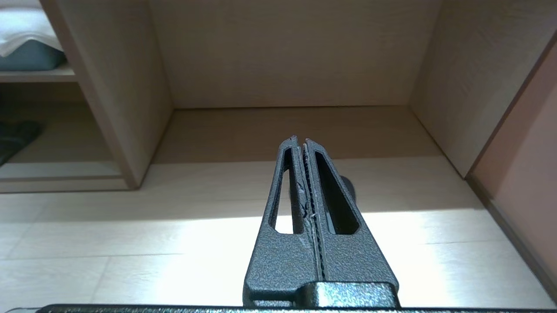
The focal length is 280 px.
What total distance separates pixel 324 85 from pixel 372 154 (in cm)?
41.2

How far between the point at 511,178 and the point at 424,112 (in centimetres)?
50.8

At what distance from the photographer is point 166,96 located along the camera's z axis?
1.263 meters

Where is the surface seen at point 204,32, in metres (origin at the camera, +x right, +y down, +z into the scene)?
(-0.309, -0.511, 1.151)

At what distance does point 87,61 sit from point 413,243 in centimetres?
102.5

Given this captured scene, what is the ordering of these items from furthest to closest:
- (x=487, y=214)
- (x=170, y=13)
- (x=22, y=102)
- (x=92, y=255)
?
(x=22, y=102) → (x=170, y=13) → (x=487, y=214) → (x=92, y=255)

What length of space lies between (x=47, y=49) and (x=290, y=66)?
0.853 metres

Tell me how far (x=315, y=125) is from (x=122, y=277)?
0.914 metres

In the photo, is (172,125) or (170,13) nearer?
(170,13)

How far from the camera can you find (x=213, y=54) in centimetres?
121.2

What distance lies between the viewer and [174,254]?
80.0cm

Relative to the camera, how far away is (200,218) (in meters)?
0.898

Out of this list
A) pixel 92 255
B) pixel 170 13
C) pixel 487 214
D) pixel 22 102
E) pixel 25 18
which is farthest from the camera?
pixel 22 102

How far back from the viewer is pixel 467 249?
0.815 m

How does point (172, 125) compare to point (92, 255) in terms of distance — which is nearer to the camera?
point (92, 255)

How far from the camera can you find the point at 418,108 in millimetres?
1304

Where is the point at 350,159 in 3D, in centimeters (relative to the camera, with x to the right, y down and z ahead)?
(27.6, 1.3, 110.5)

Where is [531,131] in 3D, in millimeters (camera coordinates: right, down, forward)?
(697, -67, 765)

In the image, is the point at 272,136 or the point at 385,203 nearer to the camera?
the point at 385,203

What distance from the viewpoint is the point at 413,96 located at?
4.441 ft

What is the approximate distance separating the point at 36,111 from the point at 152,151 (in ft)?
2.000

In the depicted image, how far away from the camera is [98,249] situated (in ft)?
2.647

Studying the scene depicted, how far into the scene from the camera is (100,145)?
1.035 metres
